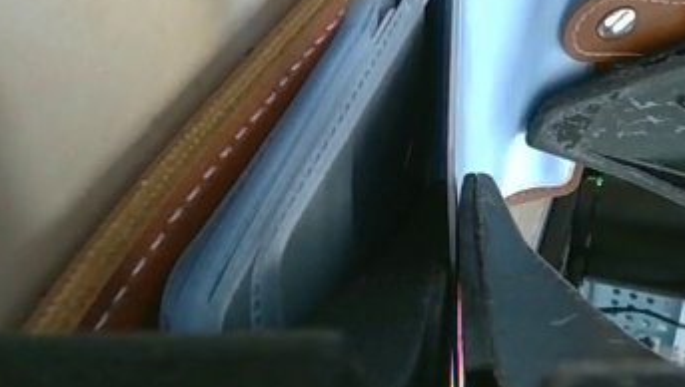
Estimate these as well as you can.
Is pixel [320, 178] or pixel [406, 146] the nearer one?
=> pixel [320, 178]
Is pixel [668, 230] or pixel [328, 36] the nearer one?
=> pixel [328, 36]
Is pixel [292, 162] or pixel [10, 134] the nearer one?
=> pixel [10, 134]
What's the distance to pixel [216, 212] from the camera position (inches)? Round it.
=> 3
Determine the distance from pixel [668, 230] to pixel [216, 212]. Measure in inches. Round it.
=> 15
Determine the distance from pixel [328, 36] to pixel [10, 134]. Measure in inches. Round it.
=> 2
